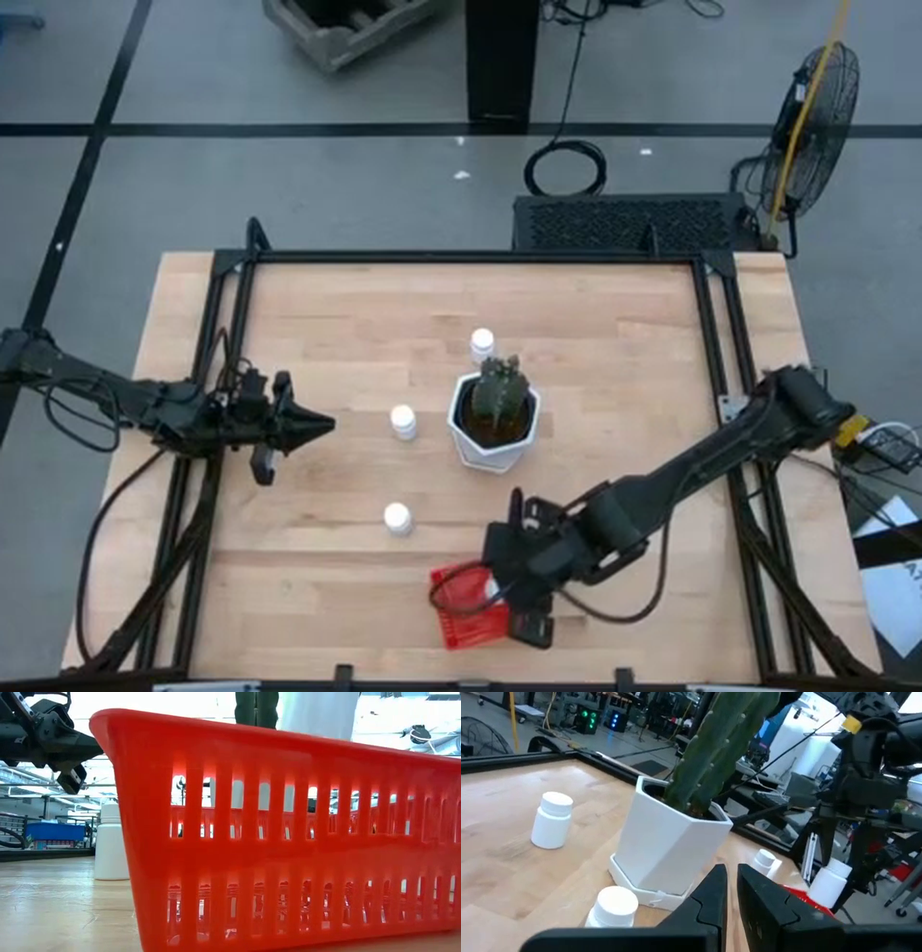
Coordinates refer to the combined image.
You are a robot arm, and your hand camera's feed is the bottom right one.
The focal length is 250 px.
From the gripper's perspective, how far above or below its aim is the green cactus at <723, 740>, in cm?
up: 5.2

